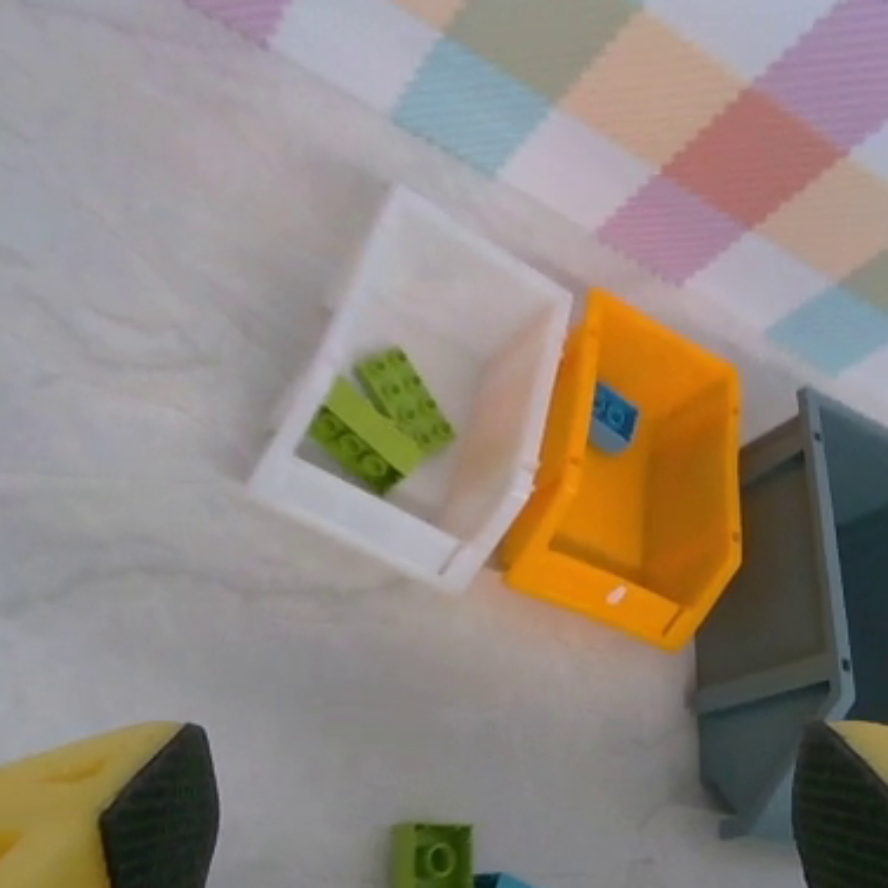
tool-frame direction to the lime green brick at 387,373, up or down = down
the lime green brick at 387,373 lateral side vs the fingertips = left
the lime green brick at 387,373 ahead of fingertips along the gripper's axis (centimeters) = 41.1
